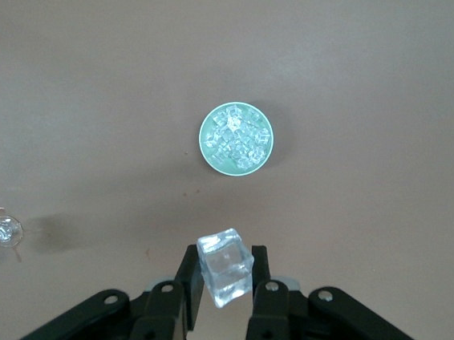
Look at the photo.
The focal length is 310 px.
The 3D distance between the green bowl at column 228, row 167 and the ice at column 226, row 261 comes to 17.1 inches.
